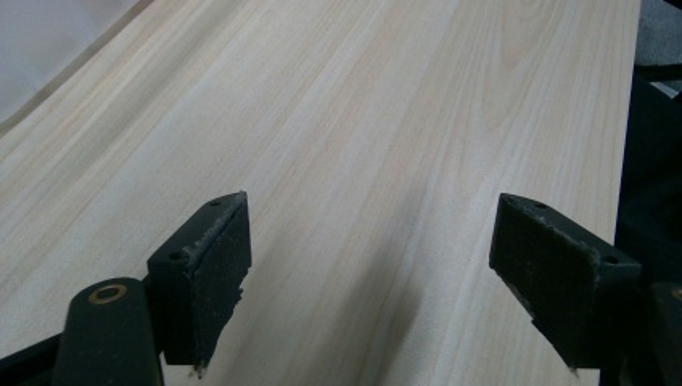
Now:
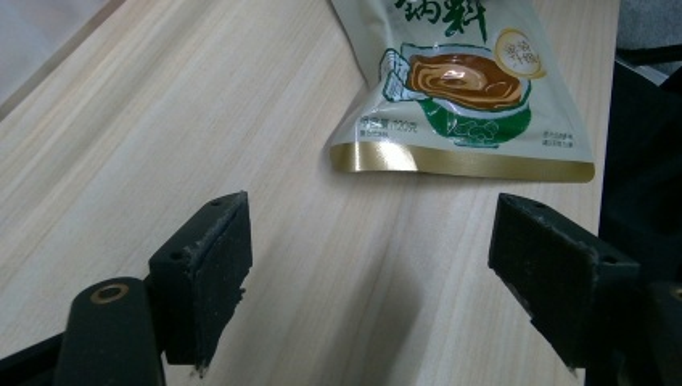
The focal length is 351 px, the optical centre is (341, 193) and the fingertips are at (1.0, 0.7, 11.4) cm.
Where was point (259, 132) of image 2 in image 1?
[288, 122]
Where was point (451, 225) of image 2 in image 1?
[470, 220]
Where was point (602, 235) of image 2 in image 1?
[617, 240]
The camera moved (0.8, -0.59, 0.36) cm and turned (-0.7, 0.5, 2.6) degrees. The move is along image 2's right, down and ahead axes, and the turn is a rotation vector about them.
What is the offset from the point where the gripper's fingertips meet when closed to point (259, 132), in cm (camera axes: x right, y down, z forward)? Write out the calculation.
In image 1: (288, 122)
Lens distortion: small
With the camera's turn undone = (288, 122) rotated by (0.7, -0.5, -2.6) degrees = (281, 120)
Shift in x = 281 - 259 = 22 px
Pixels from centre = 281 - 341 = -60 px
Depth = (focal length × move right - pixels from centre × move ahead) / shift = (351 × 0.8 - (-60) × 0.36) / 22 = (280.8 - (-21.6)) / 22 = 302.4 / 22 = 13.7 cm
Right of the camera = (x - centre x) × depth / focal length = (259 - 341) × 13.7 / 351 = -3.2 cm
Down from the camera = (y - centre y) × depth / focal length = (132 - 193) × 13.7 / 351 = -2.4 cm
From the fingertips = (right, down, depth) - fingertips = (-3.2, -2.4, 13.7) - (1.0, 0.7, 11.4) = (-4.2, -3.1, 2.3) cm
Between the fingers? no
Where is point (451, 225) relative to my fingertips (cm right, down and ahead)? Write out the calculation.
In image 1: (470, 220)
Lens distortion: small
With the camera's turn undone = (470, 220) rotated by (0.7, -0.5, -2.6) degrees = (467, 210)
Shift in x = 467 - 451 = 16 px
Pixels from centre = 467 - 341 = 126 px
Depth = (focal length × move right - pixels from centre × move ahead) / shift = (351 × 0.8 - 126 × 0.36) / 16 = (280.8 - 45.36) / 16 = 235.44 / 16 = 14.7 cm
Right of the camera = (x - centre x) × depth / focal length = (451 - 341) × 14.7 / 351 = 4.6 cm
Down from the camera = (y - centre y) × depth / focal length = (225 - 193) × 14.7 / 351 = 1.3 cm
From the fingertips = (right, down, depth) - fingertips = (4.6, 1.3, 14.7) - (1.0, 0.7, 11.4) = (3.6, 0.6, 3.3) cm
Between the fingers? no
